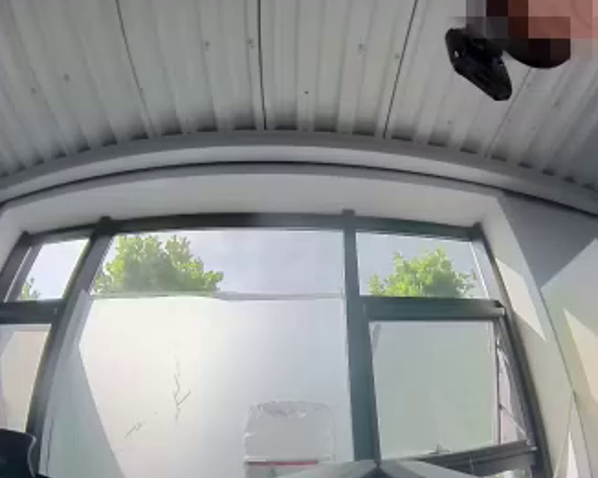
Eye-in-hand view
depth order the surface at (442, 88) vs the surface at (492, 460) - farther:
The surface at (442, 88)
depth order the surface at (365, 411) vs the surface at (131, 310) - farther:
The surface at (131, 310)
depth order the surface at (496, 292) vs the surface at (153, 156) - farther:
The surface at (153, 156)
the surface at (512, 237) depth from viewpoint:
4ft
real distance the surface at (153, 156) to the surface at (496, 292):
7ft
